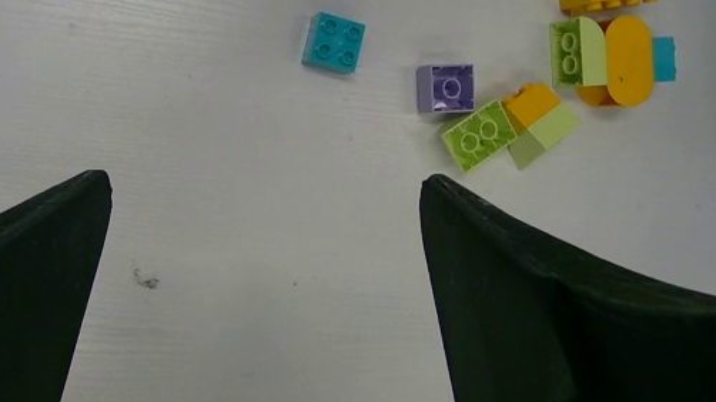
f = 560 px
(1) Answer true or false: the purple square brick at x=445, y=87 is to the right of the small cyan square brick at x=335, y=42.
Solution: true
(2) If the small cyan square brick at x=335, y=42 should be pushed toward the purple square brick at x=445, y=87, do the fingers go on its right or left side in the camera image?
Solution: left
